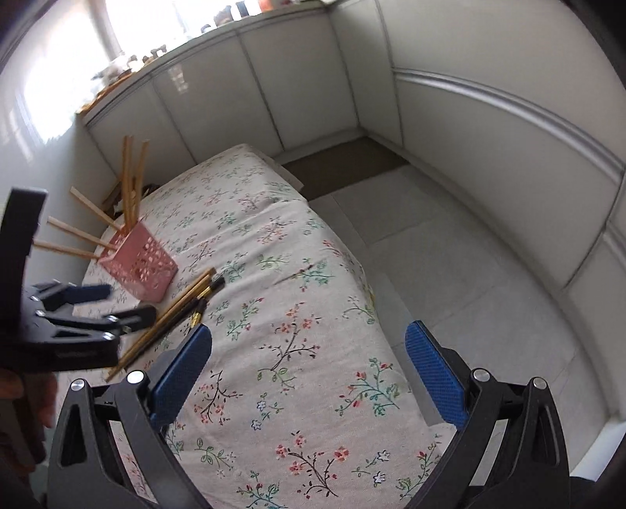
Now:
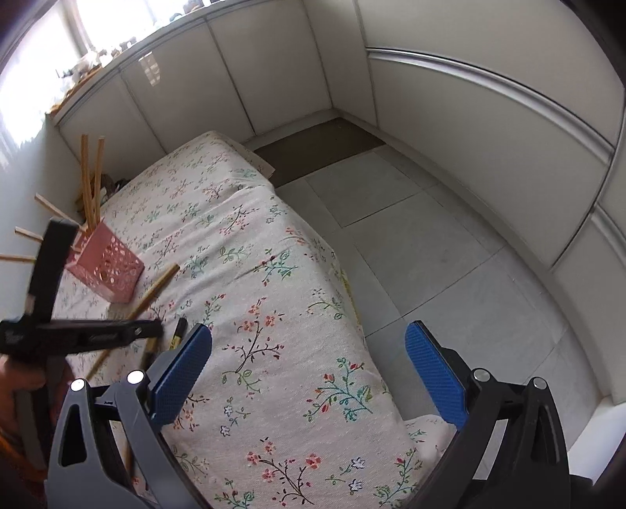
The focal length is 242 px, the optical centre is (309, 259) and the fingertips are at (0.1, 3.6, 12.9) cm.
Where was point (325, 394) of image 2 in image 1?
[357, 391]
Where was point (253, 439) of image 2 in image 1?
[284, 432]
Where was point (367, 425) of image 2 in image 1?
[394, 420]
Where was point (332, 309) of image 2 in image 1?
[366, 315]
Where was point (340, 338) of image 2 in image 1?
[373, 341]
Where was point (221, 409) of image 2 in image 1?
[254, 404]
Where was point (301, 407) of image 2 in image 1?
[334, 402]
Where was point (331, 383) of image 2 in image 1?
[363, 380]
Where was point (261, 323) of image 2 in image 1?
[298, 325]
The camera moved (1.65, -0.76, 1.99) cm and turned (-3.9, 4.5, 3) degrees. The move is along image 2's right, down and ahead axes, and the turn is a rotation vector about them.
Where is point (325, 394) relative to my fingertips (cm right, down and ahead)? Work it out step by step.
Same point in image 1: (357, 391)
Lens distortion: noticeable, but triangulation still works here
Corrected for the turn = (357, 391) rotated by (3.9, -4.5, -3) degrees = (342, 367)
Shift in y = 367 - 394 = -27 px
Pixels from centre = 367 - 259 = 108 px
Depth = (focal length · move down - pixels from centre · move ahead) / shift = (242 · (-0.76) - 108 · 1.99) / (-27) = (-183.92 - 214.92) / (-27) = -398.84 / (-27) = 14.8 cm
Right of the camera ≈ 1.1 cm
Down from the camera ≈ 9.4 cm
From the fingertips = (right, down, depth) - fingertips = (1.1, 9.4, 14.8) - (0.1, 3.6, 12.9) = (1.0, 5.8, 1.9) cm
Between the fingers? no
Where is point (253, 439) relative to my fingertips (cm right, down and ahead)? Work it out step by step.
Same point in image 1: (284, 432)
Lens distortion: too large to triangulate
Depth by eye ≈ 13.7 cm
Right of the camera ≈ -4.0 cm
Down from the camera ≈ 13.1 cm
From the fingertips = (right, down, depth) - fingertips = (-4.0, 13.1, 13.7) - (0.1, 3.6, 12.9) = (-4.1, 9.5, 0.8) cm
Between the fingers? no
